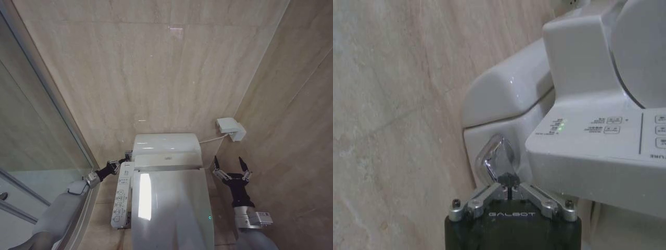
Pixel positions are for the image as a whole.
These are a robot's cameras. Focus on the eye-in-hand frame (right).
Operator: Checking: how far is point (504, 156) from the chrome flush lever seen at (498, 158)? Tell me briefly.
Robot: Just about 1.1 centimetres.
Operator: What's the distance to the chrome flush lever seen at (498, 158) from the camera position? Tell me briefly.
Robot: I'd estimate 24.2 centimetres.
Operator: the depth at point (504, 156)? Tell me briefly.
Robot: 24.8 centimetres or so.
